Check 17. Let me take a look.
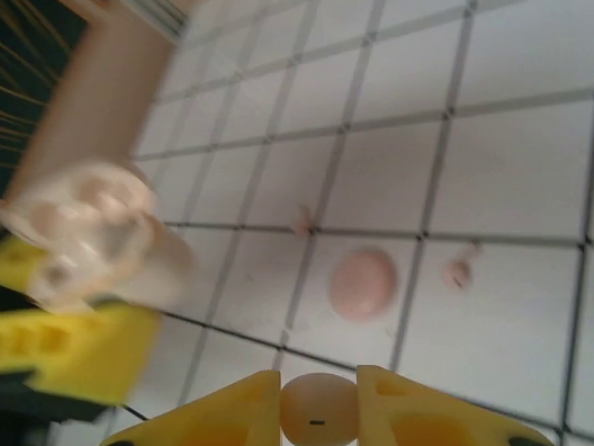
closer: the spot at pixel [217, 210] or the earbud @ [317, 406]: earbud @ [317, 406]
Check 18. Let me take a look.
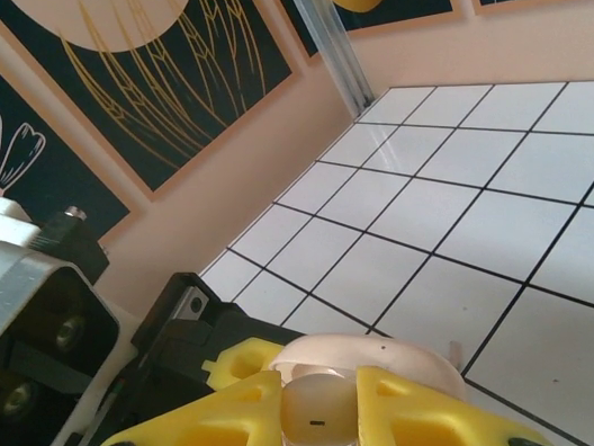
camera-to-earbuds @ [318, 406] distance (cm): 8.4
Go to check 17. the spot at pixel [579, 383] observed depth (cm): 21.9
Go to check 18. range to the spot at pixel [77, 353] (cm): 11.7
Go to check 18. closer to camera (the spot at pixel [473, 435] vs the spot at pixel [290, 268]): spot at pixel [473, 435]
